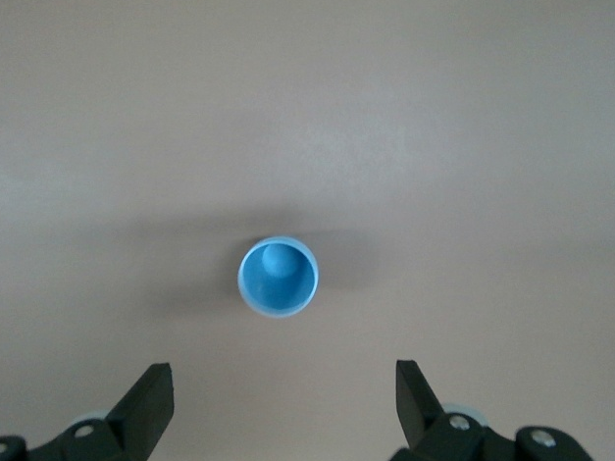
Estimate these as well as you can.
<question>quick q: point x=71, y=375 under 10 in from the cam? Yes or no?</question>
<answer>No.</answer>
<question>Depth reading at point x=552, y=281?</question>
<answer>19.3 in.</answer>
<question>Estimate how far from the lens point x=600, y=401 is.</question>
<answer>20.2 in.</answer>
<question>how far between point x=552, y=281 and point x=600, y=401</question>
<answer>7.4 in.</answer>
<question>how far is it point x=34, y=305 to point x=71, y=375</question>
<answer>4.0 in.</answer>
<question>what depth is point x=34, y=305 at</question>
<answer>19.0 in.</answer>
